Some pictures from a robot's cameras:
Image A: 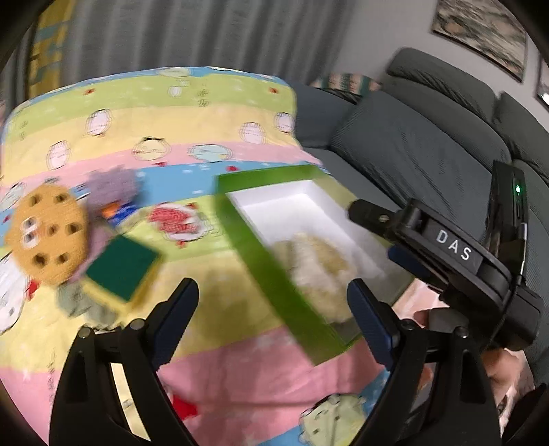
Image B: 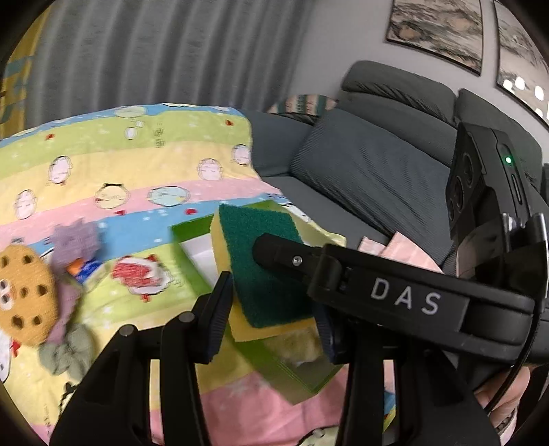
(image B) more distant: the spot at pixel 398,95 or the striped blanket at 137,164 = The spot at pixel 398,95.
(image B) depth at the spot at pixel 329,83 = 105.0 centimetres.
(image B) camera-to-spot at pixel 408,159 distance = 61.0 centimetres.
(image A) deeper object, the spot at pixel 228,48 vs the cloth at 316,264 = The spot at pixel 228,48.
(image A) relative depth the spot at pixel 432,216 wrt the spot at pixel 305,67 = -92.9 centimetres.
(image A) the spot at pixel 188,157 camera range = 43.7 centimetres.
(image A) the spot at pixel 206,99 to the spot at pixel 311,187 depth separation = 8.0 centimetres.
